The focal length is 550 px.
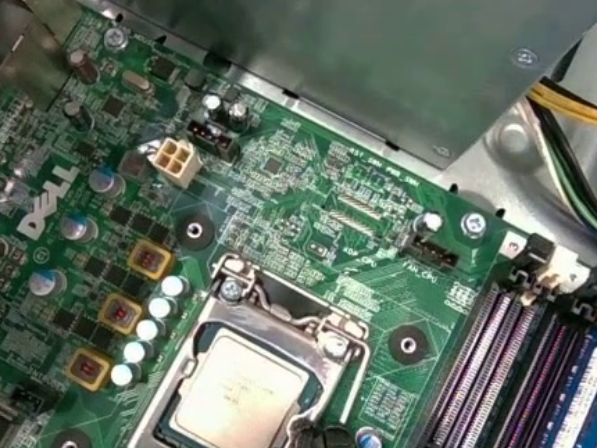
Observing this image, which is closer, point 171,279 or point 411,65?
point 411,65

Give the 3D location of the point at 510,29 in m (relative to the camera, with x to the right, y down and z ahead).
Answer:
(0.042, -0.039, 0.110)

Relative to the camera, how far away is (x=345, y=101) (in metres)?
0.180

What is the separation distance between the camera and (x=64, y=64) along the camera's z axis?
0.586ft

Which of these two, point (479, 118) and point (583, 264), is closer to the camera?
point (479, 118)

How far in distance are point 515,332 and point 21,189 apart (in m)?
0.162

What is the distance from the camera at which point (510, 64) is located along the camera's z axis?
0.392 feet

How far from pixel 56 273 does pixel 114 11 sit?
0.317 ft

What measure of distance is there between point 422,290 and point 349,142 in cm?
5.4

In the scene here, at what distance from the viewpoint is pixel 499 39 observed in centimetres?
11.4

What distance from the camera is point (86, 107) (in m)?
0.182

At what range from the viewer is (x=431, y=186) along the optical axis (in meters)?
0.179

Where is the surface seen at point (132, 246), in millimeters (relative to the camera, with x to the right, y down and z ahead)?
(-53, 7, 173)

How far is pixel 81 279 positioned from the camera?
0.561ft

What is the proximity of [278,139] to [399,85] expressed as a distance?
4.6 centimetres

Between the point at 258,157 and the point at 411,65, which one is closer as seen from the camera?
the point at 411,65

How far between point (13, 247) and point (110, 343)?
44mm

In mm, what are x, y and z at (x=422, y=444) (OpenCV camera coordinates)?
(36, 64, 158)

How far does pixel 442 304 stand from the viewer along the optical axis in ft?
0.564

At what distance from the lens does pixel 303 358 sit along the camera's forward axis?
162mm
